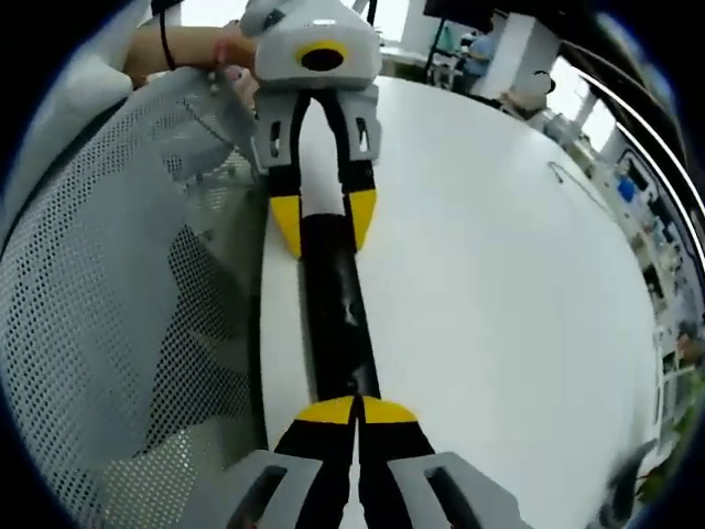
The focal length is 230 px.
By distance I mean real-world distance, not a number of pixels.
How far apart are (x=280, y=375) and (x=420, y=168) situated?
266 millimetres

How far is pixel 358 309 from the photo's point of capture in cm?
14.3

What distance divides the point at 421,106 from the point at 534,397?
1.806ft

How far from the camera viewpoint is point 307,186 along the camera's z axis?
0.214 m

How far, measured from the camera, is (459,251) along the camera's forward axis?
198 millimetres

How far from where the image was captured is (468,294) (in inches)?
7.03

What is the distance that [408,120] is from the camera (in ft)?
1.076

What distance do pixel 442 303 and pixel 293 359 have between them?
11.7 cm

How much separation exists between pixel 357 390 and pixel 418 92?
0.699 meters

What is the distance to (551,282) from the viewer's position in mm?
200

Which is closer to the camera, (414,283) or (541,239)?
(414,283)

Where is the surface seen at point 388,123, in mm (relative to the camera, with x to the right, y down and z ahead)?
(56, -258, 307)

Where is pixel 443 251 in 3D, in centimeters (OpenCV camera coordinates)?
(8.0, -2.9, 19.5)

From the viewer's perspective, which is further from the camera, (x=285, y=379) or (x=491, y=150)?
(x=491, y=150)

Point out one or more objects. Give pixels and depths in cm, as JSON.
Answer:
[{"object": "remote control", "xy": [334, 314], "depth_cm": 13.7}, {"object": "table", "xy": [496, 309], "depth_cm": 17.5}]

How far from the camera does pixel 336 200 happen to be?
0.685 ft

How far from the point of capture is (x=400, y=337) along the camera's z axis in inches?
6.16
